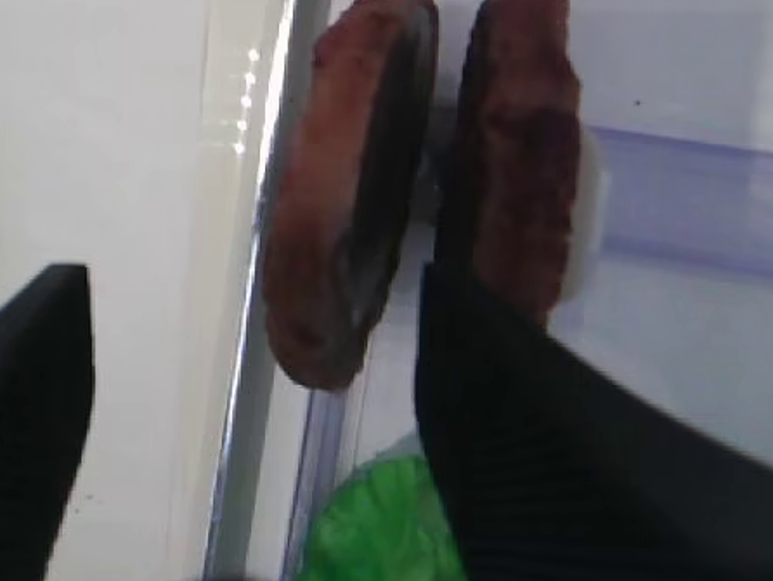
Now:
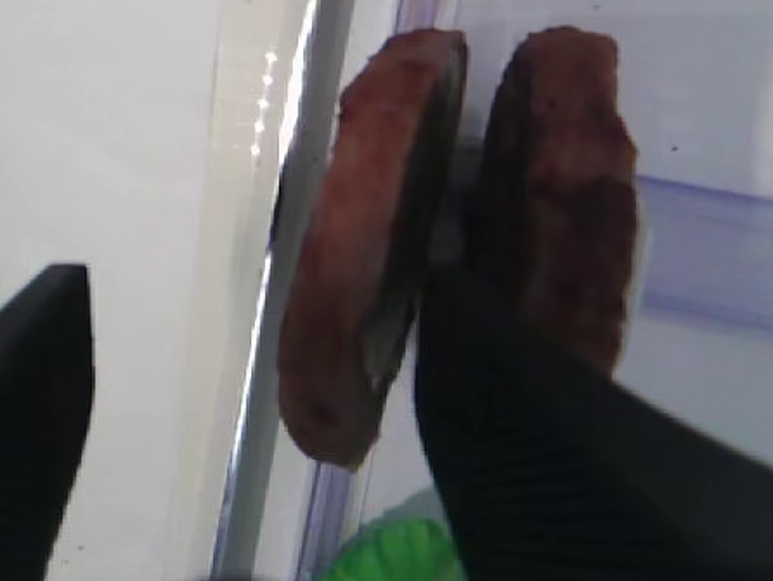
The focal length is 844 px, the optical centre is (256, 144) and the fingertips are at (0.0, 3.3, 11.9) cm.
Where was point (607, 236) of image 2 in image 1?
[553, 158]
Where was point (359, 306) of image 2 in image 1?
[334, 232]
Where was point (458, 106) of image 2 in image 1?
[431, 67]
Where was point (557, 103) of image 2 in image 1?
[510, 46]
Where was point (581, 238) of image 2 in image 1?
[529, 160]
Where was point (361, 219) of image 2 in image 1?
[333, 154]
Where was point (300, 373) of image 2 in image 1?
[283, 298]
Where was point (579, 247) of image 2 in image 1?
[527, 168]
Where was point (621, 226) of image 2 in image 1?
[566, 150]
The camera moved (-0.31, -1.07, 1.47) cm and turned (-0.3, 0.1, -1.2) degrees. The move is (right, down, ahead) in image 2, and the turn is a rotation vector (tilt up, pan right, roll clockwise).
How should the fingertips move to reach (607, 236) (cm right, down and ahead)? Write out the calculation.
In image 1: (553, 158)
Lens distortion: small
With the camera's turn undone = (553, 158) rotated by (0.3, -0.1, 1.2) degrees = (551, 160)
Disparity in y = 160 - 236 = -76 px
Pixels from centre = 160 - 144 = 16 px
Depth = (focal length * move down - pixels from centre * move ahead) / disparity = (844 * (-1.07) - 16 * 1.47) / (-76) = (-903.08 - 23.52) / (-76) = -926.6 / (-76) = 12.2 cm
Right of the camera = (x - centre x) * depth / focal length = (607 - 256) * 12.2 / 844 = 5.1 cm
Down from the camera = (y - centre y) * depth / focal length = (236 - 144) * 12.2 / 844 = 1.3 cm
From the fingertips = (right, down, depth) - fingertips = (5.1, 1.3, 12.2) - (0.0, 3.3, 11.9) = (5.1, -2.0, 0.3) cm
Would the fingertips close on that exact spot? no
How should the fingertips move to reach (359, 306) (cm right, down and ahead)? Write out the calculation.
In image 1: (334, 232)
Lens distortion: small
With the camera's turn undone = (334, 232) rotated by (0.3, -0.1, 1.2) degrees = (331, 229)
Disparity in y = 229 - 306 = -77 px
Pixels from centre = 229 - 144 = 85 px
Depth = (focal length * move down - pixels from centre * move ahead) / disparity = (844 * (-1.07) - 85 * 1.47) / (-77) = (-903.08 - 124.95) / (-77) = -1028.03 / (-77) = 13.4 cm
Right of the camera = (x - centre x) * depth / focal length = (359 - 256) * 13.4 / 844 = 1.6 cm
Down from the camera = (y - centre y) * depth / focal length = (306 - 144) * 13.4 / 844 = 2.6 cm
From the fingertips = (right, down, depth) - fingertips = (1.6, 2.6, 13.4) - (0.0, 3.3, 11.9) = (1.6, -0.7, 1.5) cm
Would the fingertips close on that exact spot? no
